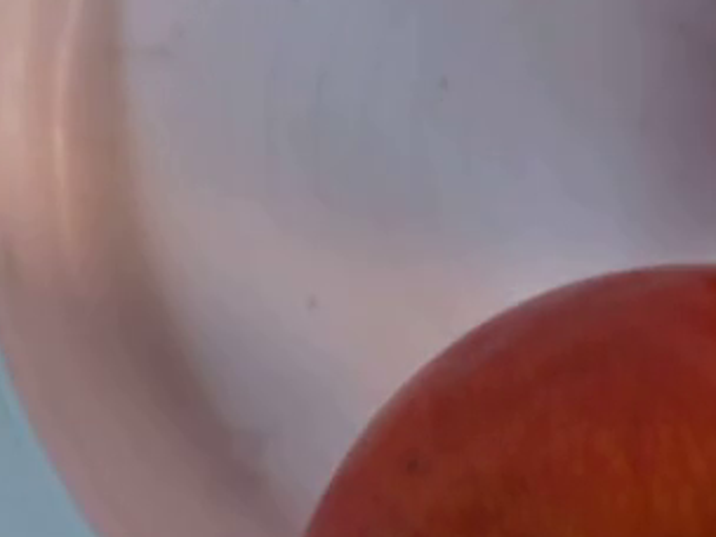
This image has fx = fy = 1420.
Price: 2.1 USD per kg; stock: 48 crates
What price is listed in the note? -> 2.1 USD per kg
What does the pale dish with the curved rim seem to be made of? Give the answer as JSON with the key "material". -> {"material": "glazed ceramic or smooth plastic"}
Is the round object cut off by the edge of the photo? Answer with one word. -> Yes
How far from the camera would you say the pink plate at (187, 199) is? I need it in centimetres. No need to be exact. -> It's 22 cm away.
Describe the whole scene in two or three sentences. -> A close-up view shows a smooth, rounded red object with orange tones at the lower right, resting in a pale plate or shallow dish with a curved, pinkish rim. A light-blue surface shows at the lower left corner. The picture is somewhat blurry, and a few small dark specks are visible.
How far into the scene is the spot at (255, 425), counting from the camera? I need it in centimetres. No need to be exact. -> It's roughly 22 cm from the lens.
